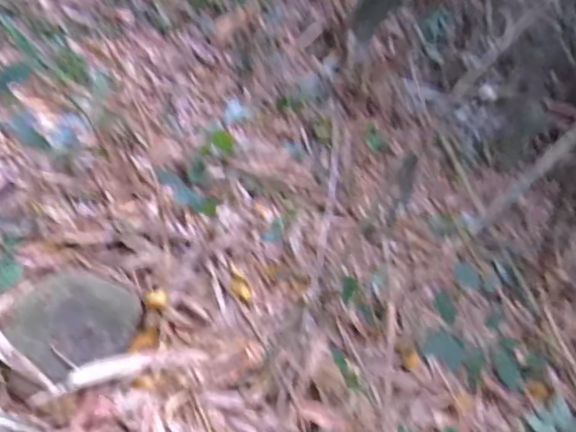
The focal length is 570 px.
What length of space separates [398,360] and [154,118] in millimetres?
1645

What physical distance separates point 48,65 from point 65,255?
1.451 metres

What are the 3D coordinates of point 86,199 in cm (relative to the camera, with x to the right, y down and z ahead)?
(-59.4, -4.8, 172.8)

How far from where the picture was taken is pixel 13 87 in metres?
2.135

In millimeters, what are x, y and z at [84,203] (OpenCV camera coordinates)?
(-592, -36, 1710)

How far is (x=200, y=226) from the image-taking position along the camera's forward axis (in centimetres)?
167.4

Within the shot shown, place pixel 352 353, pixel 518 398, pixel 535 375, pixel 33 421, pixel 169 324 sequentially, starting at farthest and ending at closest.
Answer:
pixel 535 375 → pixel 518 398 → pixel 352 353 → pixel 169 324 → pixel 33 421

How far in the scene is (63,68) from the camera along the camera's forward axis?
262.8cm

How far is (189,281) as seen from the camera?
55.68 inches

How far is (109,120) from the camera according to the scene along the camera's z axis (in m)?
2.316

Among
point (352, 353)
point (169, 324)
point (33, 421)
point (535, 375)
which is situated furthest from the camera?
point (535, 375)

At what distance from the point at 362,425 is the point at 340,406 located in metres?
0.073

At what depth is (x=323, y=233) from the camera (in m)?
2.540

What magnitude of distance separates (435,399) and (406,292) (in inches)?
24.26

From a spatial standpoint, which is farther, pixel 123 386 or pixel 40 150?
pixel 40 150

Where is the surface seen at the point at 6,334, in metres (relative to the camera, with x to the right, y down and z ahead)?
(-0.587, 0.248, 1.234)

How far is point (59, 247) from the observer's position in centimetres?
148.8

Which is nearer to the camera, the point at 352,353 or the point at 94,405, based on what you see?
the point at 94,405

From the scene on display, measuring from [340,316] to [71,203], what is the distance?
854 mm

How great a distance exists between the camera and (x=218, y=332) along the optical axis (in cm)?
137.4

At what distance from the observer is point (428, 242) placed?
2852 millimetres

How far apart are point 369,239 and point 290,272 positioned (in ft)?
2.527

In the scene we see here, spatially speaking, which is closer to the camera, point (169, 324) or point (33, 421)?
point (33, 421)
